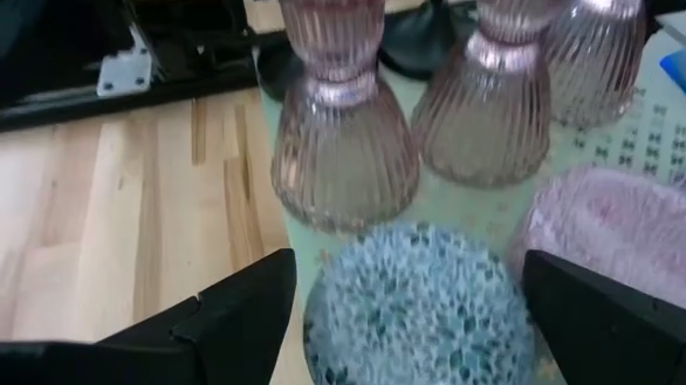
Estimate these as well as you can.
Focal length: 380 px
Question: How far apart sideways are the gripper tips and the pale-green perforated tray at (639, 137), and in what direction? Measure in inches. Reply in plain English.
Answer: For the pale-green perforated tray at (639, 137): 4.9 in to the right.

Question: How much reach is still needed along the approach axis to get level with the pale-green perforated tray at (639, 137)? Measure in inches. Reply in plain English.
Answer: That'd be 3.7 in.

